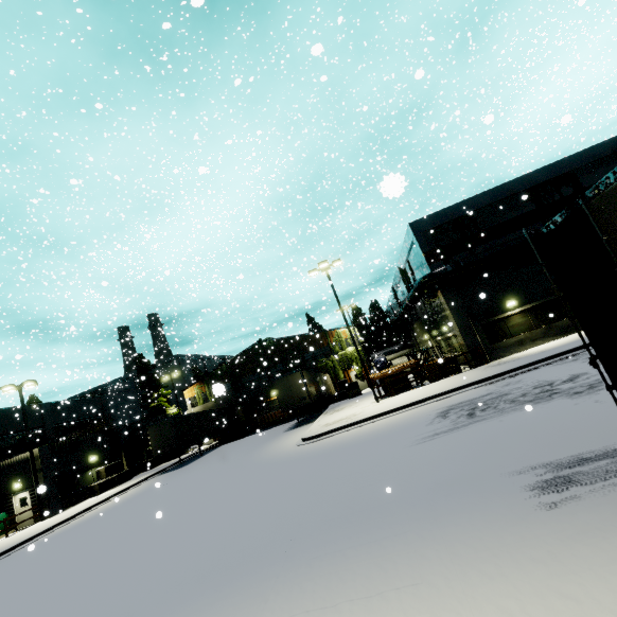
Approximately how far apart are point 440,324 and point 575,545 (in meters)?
25.7

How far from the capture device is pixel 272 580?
5665 mm

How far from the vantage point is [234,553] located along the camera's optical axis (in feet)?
23.8

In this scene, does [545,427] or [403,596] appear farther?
[545,427]

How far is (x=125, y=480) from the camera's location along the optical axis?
2927 centimetres

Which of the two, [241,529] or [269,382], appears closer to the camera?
[241,529]

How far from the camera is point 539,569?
13.0 ft

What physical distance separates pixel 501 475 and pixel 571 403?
4.47 metres

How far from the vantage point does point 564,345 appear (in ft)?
60.0

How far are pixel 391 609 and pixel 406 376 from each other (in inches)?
819

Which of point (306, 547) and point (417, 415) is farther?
point (417, 415)

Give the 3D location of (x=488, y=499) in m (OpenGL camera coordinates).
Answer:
(3.09, -3.32, -5.91)

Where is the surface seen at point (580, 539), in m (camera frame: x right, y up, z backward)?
(3.34, -2.85, -4.25)

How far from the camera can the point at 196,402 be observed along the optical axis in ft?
146

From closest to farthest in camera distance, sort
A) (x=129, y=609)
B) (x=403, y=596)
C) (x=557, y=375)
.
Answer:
(x=403, y=596) → (x=129, y=609) → (x=557, y=375)

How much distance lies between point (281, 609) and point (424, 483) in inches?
157

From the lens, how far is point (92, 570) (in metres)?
9.44

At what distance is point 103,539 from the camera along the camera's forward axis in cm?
1276

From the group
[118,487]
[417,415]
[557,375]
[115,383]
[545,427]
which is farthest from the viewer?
[115,383]

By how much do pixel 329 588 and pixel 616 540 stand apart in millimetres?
3687

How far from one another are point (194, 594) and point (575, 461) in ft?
24.1

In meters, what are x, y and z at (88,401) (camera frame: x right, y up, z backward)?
(-26.57, -11.31, -39.77)

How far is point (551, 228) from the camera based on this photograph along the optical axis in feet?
18.5
